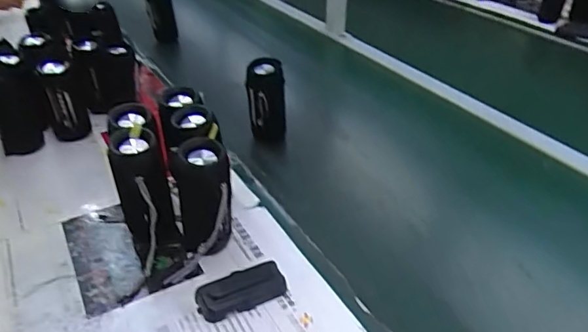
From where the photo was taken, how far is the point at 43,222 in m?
0.738

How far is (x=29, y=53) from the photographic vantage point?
938 millimetres

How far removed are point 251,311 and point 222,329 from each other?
0.040 m

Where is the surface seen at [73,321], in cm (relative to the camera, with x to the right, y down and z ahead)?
(-25.8, 18.1, 57.2)

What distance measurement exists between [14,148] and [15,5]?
2.791 ft

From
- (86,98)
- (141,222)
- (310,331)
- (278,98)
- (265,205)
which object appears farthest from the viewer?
(86,98)

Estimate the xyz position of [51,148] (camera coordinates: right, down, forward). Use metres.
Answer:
(-0.453, -0.032, 0.911)

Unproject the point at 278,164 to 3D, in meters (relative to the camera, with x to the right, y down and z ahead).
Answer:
(-0.029, -0.003, 0.912)

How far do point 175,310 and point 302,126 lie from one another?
446 millimetres

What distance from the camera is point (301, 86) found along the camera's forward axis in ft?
2.902

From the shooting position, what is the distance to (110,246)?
0.675m

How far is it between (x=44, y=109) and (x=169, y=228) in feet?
1.255

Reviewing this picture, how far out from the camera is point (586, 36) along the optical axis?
140.8 centimetres

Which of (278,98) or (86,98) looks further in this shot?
(86,98)

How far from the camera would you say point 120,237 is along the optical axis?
0.691 meters

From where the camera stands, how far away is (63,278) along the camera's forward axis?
63.0cm

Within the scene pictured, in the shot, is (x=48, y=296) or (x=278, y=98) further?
(x=278, y=98)

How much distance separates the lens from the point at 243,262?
2.078ft

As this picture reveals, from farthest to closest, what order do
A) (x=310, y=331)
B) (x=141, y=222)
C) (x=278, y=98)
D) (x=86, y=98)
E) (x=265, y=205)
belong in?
(x=86, y=98) → (x=278, y=98) → (x=265, y=205) → (x=141, y=222) → (x=310, y=331)

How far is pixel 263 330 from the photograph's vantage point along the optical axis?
22.06 inches

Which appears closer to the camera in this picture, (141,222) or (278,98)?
(141,222)

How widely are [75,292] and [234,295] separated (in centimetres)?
20.4

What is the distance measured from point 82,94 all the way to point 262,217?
1.604 ft
